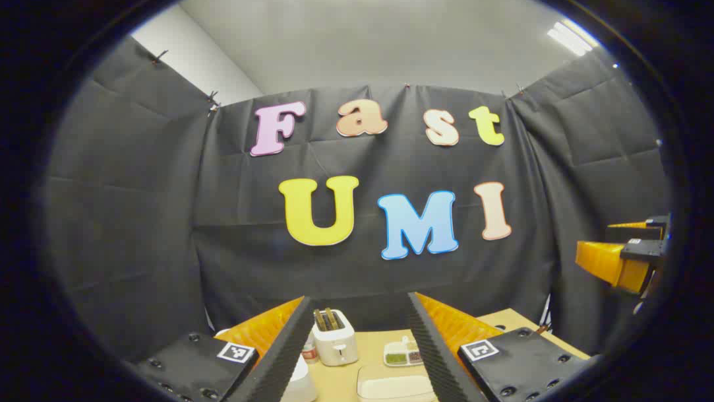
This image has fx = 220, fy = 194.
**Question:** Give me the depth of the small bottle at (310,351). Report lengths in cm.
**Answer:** It's 54.5 cm away.

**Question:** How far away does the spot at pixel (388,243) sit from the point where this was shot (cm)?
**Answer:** The depth is 87.6 cm.

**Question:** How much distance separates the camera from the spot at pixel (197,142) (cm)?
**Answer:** Its depth is about 92.2 cm.

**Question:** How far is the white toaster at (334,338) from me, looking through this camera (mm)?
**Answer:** It's about 512 mm away.

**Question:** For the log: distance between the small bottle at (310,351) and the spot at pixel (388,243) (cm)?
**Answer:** My estimate is 59.2 cm.

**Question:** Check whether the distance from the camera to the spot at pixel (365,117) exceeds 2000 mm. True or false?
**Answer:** False

